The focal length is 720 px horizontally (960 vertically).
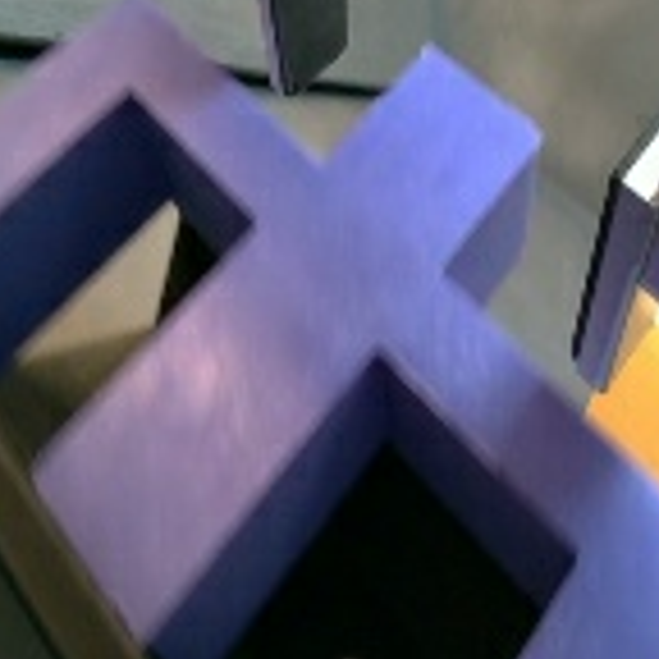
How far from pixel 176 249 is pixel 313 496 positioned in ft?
0.278

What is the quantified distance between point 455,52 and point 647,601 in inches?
21.22

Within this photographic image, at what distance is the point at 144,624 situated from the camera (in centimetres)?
11.0

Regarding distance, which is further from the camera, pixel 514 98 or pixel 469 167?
pixel 514 98

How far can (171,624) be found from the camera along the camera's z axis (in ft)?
0.370

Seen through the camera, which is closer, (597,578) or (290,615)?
(597,578)

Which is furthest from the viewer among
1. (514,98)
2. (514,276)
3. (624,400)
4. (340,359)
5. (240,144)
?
(514,98)

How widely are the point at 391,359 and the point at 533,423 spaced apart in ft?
0.083

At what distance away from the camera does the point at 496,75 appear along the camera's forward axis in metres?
0.578

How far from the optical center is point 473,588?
151mm

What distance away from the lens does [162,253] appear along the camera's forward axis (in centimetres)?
25.0

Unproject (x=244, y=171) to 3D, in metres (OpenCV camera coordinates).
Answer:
(-0.016, -0.023, 0.144)

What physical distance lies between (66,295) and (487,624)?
11.0 centimetres

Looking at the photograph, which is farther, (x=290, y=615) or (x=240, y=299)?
(x=290, y=615)

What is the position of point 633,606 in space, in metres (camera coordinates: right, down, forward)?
(0.045, 0.031, 0.102)

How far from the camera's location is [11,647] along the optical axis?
0.446 feet

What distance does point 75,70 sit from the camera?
0.160 m

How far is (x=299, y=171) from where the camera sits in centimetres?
14.3

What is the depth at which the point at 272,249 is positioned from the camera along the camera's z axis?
0.135m

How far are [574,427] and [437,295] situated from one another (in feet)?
0.099

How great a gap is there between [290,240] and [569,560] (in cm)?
6.6

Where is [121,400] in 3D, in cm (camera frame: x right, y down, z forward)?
(-3.5, 0.9, 12.6)

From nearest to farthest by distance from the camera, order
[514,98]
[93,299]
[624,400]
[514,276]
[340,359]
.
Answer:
[340,359], [93,299], [624,400], [514,276], [514,98]
